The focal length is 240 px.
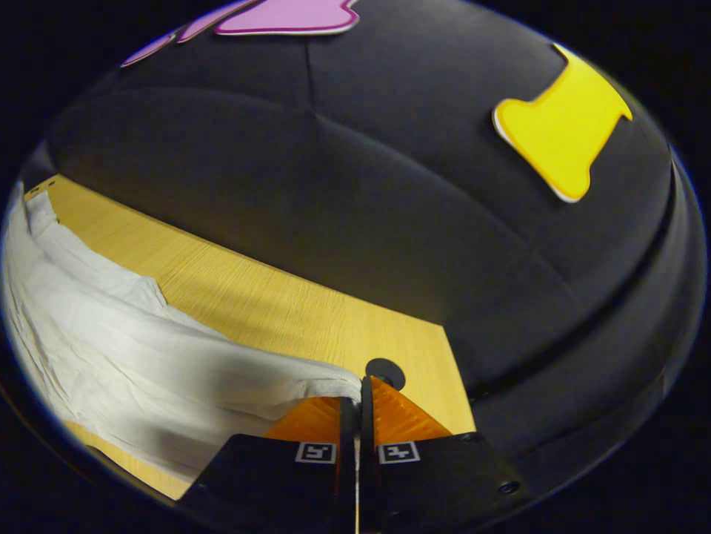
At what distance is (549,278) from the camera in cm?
29.9

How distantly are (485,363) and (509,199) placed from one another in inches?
13.71

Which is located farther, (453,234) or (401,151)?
(453,234)

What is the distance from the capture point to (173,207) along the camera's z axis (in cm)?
23.9

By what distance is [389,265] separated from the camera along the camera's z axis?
11.74 inches

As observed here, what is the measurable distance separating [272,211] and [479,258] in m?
0.261

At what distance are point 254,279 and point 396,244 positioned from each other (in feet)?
0.605

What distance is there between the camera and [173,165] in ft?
0.618

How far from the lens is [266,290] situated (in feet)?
0.916

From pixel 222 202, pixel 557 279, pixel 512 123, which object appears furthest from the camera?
pixel 557 279

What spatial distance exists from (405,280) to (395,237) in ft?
0.270

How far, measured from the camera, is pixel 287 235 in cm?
27.1

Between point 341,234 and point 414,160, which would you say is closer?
point 414,160

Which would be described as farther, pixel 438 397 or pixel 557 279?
pixel 557 279

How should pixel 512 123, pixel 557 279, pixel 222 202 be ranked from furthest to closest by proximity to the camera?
pixel 557 279 > pixel 222 202 > pixel 512 123

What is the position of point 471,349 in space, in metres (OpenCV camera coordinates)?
(0.224, 0.178, 0.392)

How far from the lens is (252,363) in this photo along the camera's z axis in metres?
0.154

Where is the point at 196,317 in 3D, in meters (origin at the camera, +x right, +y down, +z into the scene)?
(-0.159, 0.056, 0.193)

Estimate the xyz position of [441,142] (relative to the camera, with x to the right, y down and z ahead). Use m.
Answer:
(0.078, -0.129, 0.178)

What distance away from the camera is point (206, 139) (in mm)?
172

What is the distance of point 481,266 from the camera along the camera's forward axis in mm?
290

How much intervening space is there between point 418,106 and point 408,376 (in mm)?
320

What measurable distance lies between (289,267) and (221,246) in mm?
108
